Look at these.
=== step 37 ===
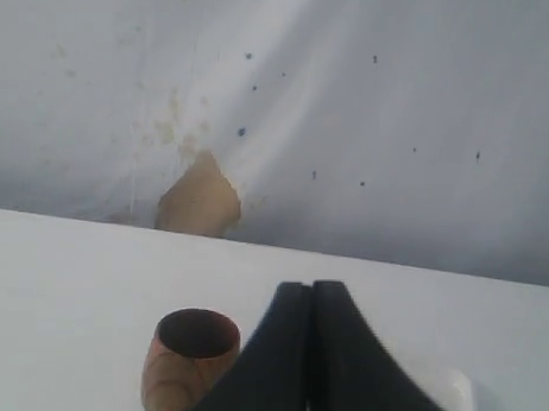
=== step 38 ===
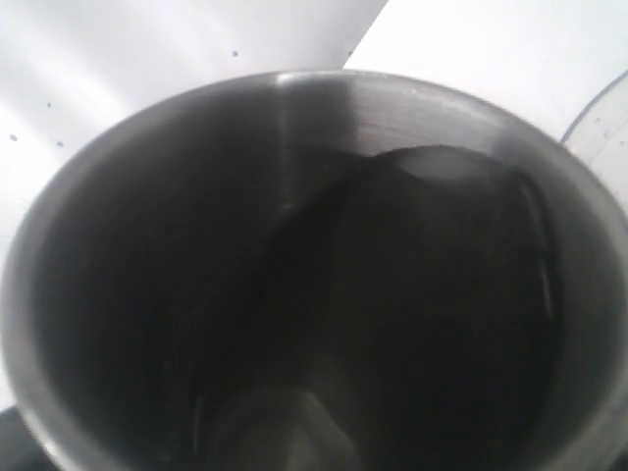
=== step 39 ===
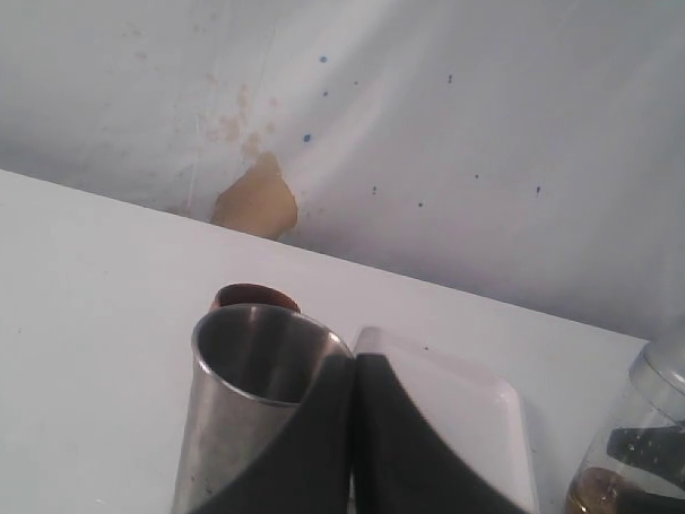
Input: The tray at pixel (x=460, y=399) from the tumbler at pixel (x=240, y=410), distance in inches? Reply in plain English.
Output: The tumbler at pixel (x=240, y=410) lies at a distance from the tray at pixel (x=460, y=399) of about 12.7 inches.
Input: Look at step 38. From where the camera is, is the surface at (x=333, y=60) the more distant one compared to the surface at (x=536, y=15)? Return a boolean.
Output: True
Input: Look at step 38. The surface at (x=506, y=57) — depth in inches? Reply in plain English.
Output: The z-distance from the camera to the surface at (x=506, y=57) is 15.3 inches.
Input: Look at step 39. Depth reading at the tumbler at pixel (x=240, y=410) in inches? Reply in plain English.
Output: The camera is separated from the tumbler at pixel (x=240, y=410) by 10.3 inches.
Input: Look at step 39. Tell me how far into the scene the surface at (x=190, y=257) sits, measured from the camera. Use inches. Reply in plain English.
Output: Measured from the camera, the surface at (x=190, y=257) is 25.1 inches away.
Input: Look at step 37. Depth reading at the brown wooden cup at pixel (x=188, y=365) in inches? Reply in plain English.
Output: Looking through the camera, the brown wooden cup at pixel (x=188, y=365) is about 17.5 inches away.
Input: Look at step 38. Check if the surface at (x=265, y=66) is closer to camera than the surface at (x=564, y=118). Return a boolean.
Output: False
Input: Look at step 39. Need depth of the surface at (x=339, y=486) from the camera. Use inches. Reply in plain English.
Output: The surface at (x=339, y=486) appears at a camera distance of 2.8 inches.
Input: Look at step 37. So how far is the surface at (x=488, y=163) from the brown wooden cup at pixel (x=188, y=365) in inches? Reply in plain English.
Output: The distance separating the surface at (x=488, y=163) and the brown wooden cup at pixel (x=188, y=365) is roughly 21.9 inches.
